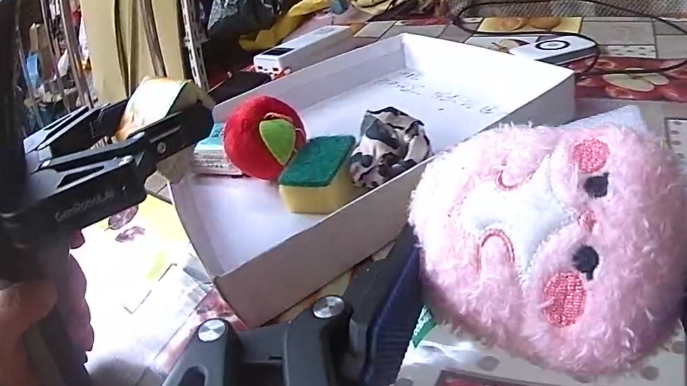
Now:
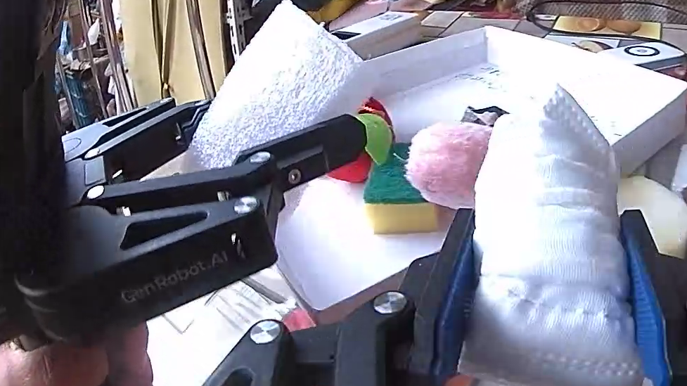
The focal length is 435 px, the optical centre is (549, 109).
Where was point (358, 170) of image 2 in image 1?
[271, 168]
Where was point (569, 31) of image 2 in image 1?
[491, 32]
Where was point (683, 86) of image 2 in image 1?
[565, 76]
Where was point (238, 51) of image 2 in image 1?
[198, 73]
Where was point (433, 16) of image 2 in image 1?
[368, 27]
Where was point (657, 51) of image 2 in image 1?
[567, 44]
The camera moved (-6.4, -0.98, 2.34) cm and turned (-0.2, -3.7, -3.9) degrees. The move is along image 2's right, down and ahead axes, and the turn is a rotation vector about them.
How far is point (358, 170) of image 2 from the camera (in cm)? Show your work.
In image 1: (271, 168)
Lens distortion: too large to triangulate
Depth ≈ 26.0 cm
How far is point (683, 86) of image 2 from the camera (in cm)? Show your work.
In image 1: (565, 76)
Lens distortion: small
With the camera's turn undone = (565, 76) rotated by (0.2, 3.7, 3.9) degrees = (595, 76)
Disparity in x = 595 - 683 = -88 px
Pixels from centre = 595 - 549 = 46 px
Depth = (focal length * move right - pixels from centre * move ahead) / disparity = (435 * (-6.4) - 46 * 2.34) / (-88) = (-2784 - 107.64) / (-88) = -2891.64 / (-88) = 32.9 cm
